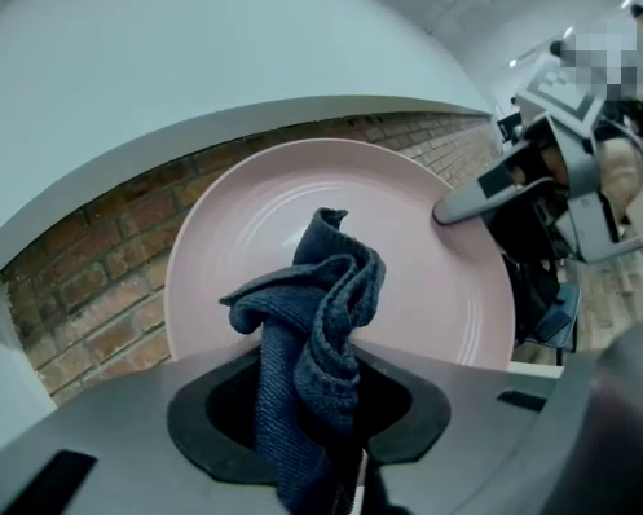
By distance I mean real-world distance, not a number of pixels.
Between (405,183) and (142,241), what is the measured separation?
16.54 inches

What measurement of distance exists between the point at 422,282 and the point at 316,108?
1.383 feet

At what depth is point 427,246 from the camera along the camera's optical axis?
18.0 cm

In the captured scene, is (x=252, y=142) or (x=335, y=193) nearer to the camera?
(x=335, y=193)

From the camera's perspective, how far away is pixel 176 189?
31.0 cm

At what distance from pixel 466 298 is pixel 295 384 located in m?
0.171

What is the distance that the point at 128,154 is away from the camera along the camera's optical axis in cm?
18.0

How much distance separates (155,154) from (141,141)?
4.7cm

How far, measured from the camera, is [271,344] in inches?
3.59

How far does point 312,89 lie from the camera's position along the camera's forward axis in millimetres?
317

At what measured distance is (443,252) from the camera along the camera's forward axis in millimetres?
178

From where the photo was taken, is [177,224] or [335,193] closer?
[335,193]

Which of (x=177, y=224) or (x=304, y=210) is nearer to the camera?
(x=304, y=210)

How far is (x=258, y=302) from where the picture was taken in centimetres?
9.7

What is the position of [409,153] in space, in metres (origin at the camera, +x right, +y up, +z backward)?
(0.371, 0.426, -0.724)

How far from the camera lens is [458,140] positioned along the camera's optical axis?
1132mm

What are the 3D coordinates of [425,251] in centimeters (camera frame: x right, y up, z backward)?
(9.9, 0.5, -17.9)
